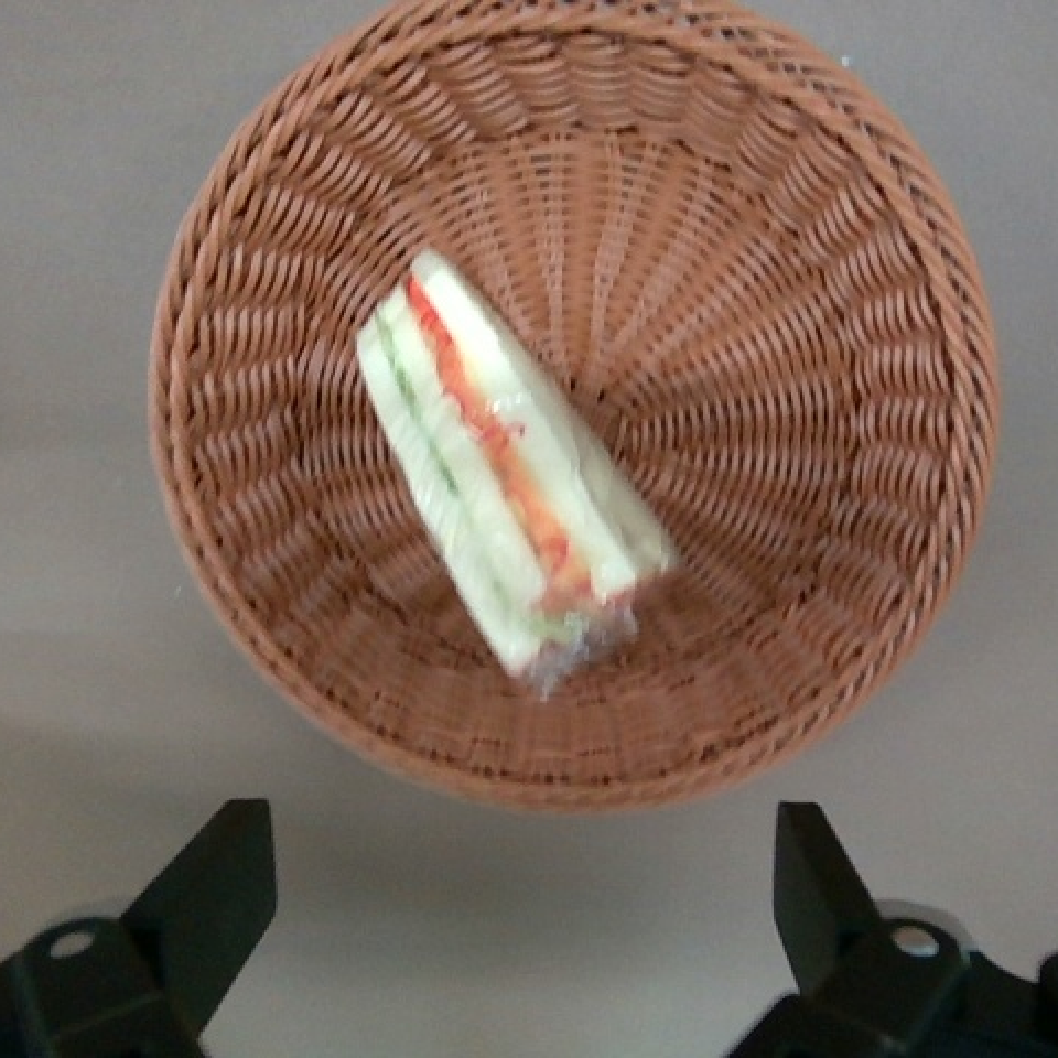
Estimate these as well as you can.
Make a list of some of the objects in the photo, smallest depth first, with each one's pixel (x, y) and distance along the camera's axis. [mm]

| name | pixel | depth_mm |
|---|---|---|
| wrapped sandwich | [545, 545] | 241 |
| brown wicker basket | [735, 261] | 313 |

